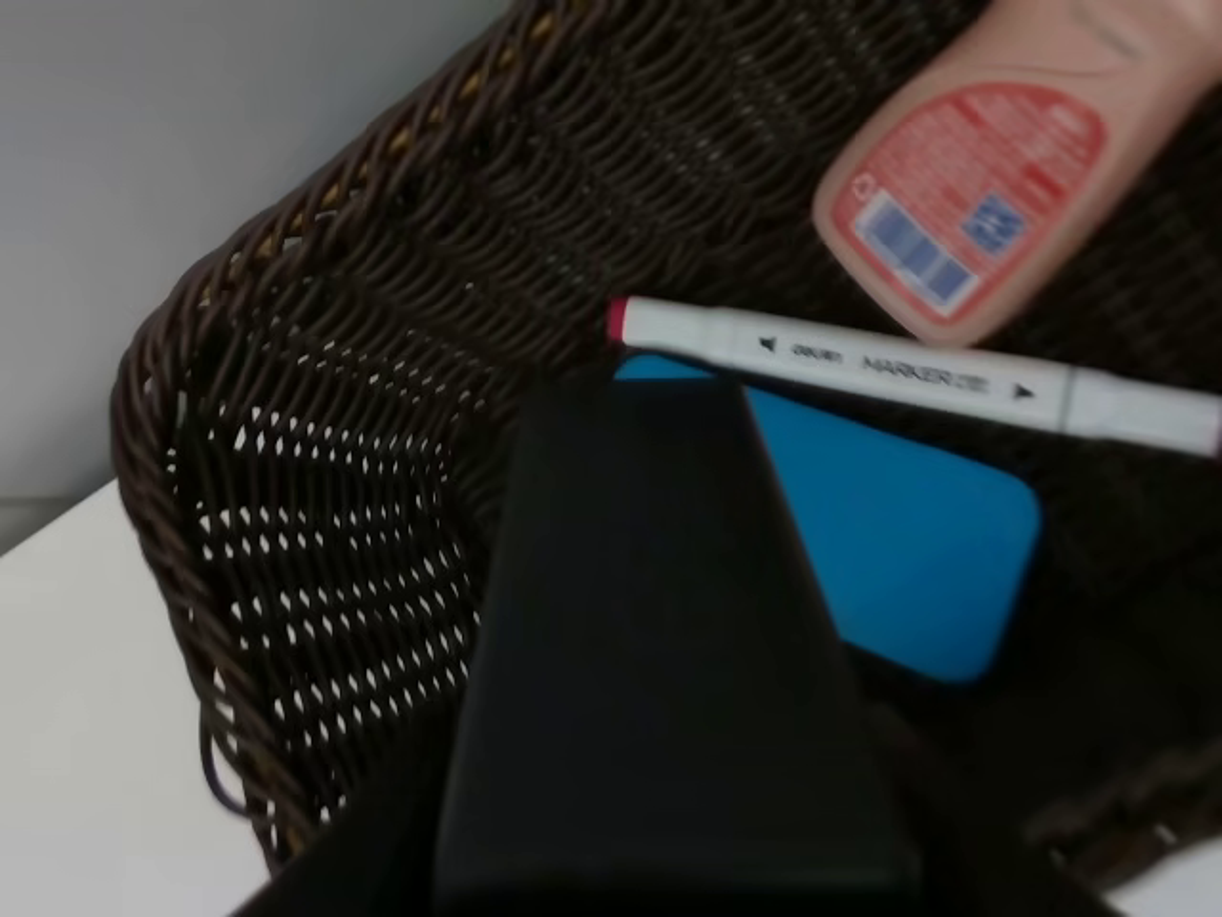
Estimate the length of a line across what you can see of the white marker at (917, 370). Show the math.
Physical size: about 1.5 cm
Edge pixels: (911, 406), (922, 346)
Size in pixels = sqrt((922 - 911)^2 + (406 - 346)^2) = 61 px
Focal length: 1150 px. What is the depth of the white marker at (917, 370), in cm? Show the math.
Depth = focal length * physical size / size in pixels = 1150 * 1.5 / 61 = 28.3 cm
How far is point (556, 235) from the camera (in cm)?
29.6
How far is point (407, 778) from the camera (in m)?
0.102
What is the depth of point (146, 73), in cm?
28.1
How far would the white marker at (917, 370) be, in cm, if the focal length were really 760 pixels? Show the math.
Depth = focal length * physical size / size in pixels = 760 * 1.5 / 61 = 18.7 cm
